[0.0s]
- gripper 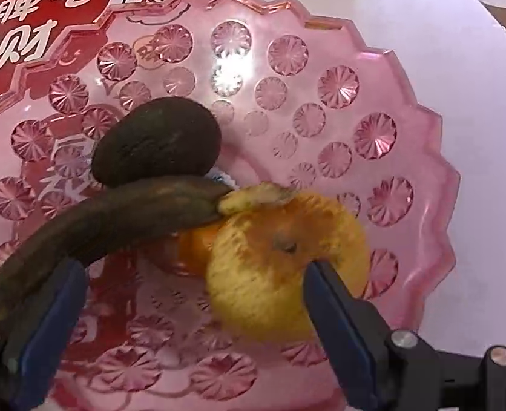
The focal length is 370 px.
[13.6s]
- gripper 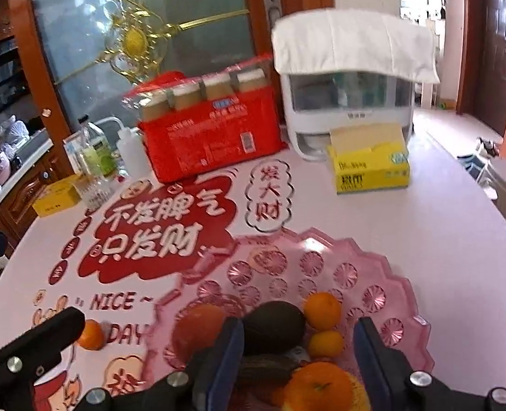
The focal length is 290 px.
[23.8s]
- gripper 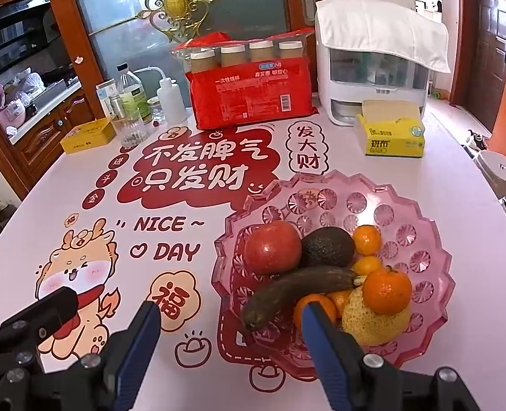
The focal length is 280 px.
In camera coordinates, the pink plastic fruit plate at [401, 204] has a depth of 33.1 centimetres.
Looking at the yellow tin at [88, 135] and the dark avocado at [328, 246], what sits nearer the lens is the dark avocado.
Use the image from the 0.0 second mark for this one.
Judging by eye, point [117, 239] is 16.4 centimetres from the camera.
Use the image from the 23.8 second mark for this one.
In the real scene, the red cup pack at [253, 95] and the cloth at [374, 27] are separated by 31.4 centimetres, point to point.
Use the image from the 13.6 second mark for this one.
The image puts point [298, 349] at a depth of 27.4 centimetres.
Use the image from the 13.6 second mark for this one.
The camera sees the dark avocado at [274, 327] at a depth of 25.7 centimetres.
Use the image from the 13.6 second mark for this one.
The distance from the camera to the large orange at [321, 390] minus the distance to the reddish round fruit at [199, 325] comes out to -9.4 centimetres.
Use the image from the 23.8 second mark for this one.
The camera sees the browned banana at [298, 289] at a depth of 26.4 centimetres.
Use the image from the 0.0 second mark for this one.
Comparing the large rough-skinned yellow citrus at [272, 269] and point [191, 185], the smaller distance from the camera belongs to the large rough-skinned yellow citrus at [272, 269].
